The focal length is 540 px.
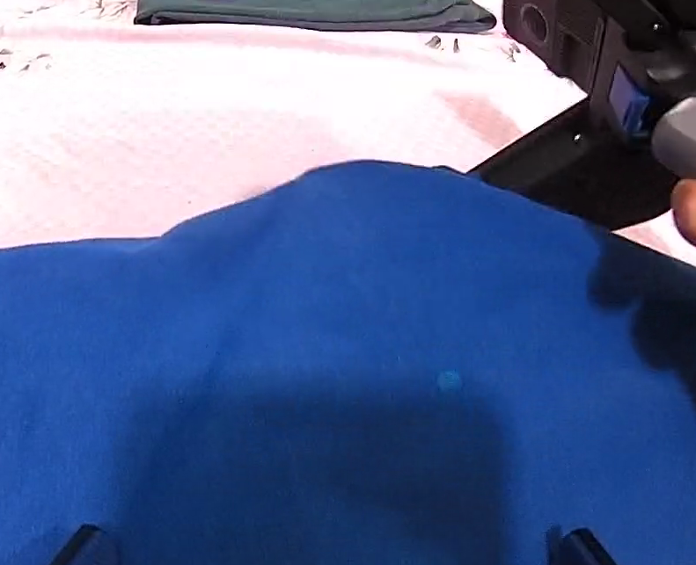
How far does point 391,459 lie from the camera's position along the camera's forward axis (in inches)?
4.73

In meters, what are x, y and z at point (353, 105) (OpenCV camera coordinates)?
(0.003, -0.092, 0.268)

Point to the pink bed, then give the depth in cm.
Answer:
[69,129], 22.8 cm

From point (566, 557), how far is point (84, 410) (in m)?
0.115

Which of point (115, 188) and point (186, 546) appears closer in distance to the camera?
point (186, 546)

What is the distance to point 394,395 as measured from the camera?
0.131 metres

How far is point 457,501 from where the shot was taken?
11.6cm

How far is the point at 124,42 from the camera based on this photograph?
11.73 inches

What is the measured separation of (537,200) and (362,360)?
0.083 m

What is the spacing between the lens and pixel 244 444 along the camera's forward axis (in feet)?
0.387

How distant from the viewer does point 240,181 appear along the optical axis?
21.0 centimetres

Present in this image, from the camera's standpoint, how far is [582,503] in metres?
0.119

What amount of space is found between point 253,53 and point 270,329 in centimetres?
22.3

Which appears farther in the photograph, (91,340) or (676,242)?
(676,242)

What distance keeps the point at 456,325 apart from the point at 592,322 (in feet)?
0.147

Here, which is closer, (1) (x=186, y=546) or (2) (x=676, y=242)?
(1) (x=186, y=546)

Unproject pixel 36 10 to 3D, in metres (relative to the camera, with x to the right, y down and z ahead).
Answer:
(-0.234, -0.225, 0.333)

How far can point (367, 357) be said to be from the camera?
0.445 feet
